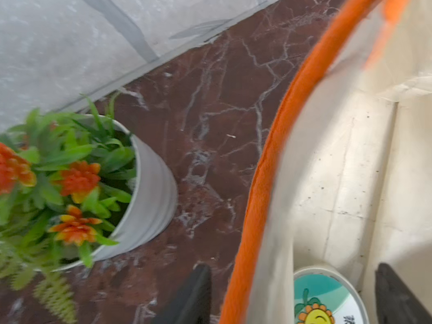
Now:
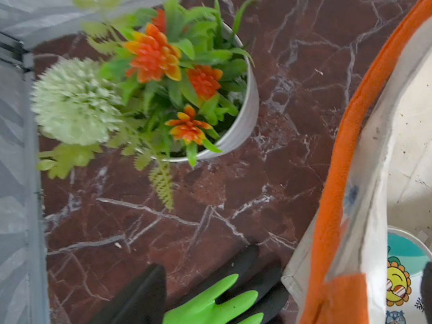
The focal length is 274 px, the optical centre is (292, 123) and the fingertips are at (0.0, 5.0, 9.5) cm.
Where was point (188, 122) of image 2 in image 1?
[73, 222]
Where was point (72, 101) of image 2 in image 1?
out of view
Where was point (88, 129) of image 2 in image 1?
out of view
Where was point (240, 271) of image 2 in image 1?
out of view
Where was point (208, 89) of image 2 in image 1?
[86, 184]
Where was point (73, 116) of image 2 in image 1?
out of view
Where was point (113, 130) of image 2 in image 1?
out of view
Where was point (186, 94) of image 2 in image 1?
[48, 197]
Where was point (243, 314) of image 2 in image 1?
out of view
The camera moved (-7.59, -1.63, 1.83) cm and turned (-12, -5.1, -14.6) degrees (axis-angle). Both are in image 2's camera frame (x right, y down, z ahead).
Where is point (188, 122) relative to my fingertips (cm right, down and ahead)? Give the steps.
Match in image 1: (73, 222)
Lens distortion: small
Without the rotation = (73, 222) rotated by (12, 5.1, 14.6) degrees = (107, 108)
Disparity in x = 107 − 188 = -81 px
Pixels from centre = 107 − 292 = -185 px
Depth = (focal length × move right − pixels from centre × move ahead) / disparity = (274 × (-7.59) − (-185) × 1.83) / (-81) = (-2079.66 − (-338.55)) / (-81) = -1741.11 / (-81) = 21.5 cm
Right of the camera = (x − centre x) × depth / focal length = (188 − 292) × 21.5 / 274 = -8.2 cm
Down from the camera = (y − centre y) × depth / focal length = (122 − 123) × 21.5 / 274 = -0.1 cm
From the fingertips = (right, down, depth) − fingertips = (-8.2, -0.1, 21.5) − (0.0, 5.0, 9.5) = (-8.2, -5.1, 12.0) cm
Between the fingers? no
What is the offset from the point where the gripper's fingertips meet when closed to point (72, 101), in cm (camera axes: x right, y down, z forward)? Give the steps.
Match in image 1: out of view, so can't triangulate
Estimated depth ≈ 19.9 cm
Right of the camera = (x − centre x) × depth / focal length = (72 − 292) × 19.9 / 274 = -16.0 cm
Down from the camera = (y − centre y) × depth / focal length = (101 − 123) × 19.9 / 274 = -1.6 cm
From the fingertips = (right, down, depth) − fingertips = (-16.0, -1.6, 19.9) − (0.0, 5.0, 9.5) = (-16.0, -6.6, 10.4) cm
Between the fingers? no
